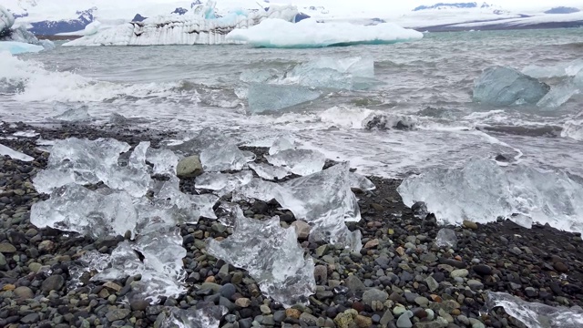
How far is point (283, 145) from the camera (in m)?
3.938
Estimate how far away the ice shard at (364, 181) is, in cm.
301.2
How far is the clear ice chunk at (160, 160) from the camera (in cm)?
340.8
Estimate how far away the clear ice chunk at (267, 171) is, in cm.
335.0
